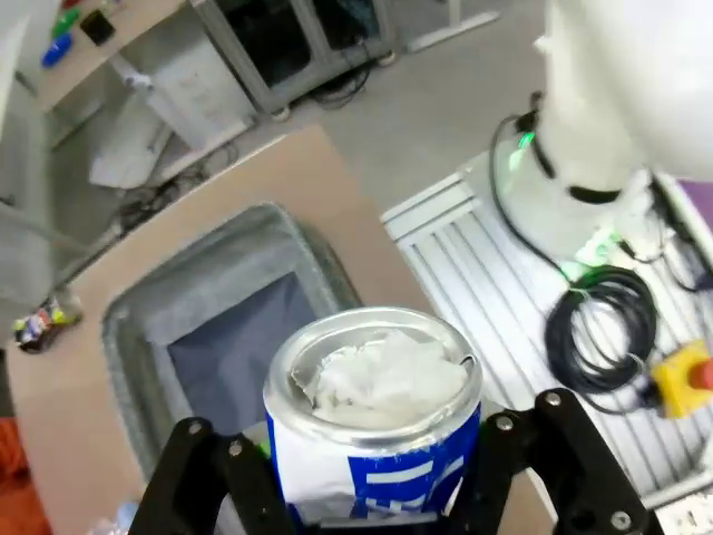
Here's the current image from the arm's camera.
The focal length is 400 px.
quick q: the blue-and-white can at pixel (373,411) farther from cam than the surface at (94,408)?

No.

Give the depth of the surface at (71,424) relative to the camera. Round it.

About 0.40 m.

Tell me the distance from the viewpoint to the surface at (360,239). Round it.

About 0.39 m.

What is the depth value of the surface at (233,161)? Round it.

About 1.53 m.

